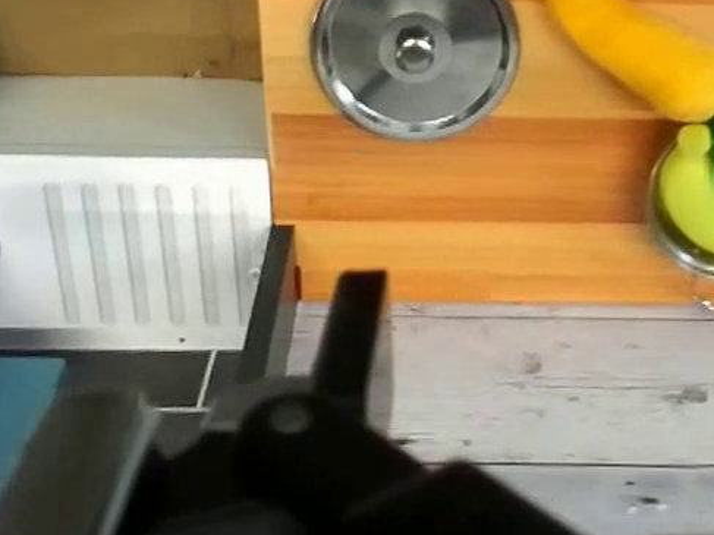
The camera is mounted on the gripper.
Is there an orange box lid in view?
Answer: nope
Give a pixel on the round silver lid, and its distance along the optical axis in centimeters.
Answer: [446, 3], 48 centimetres
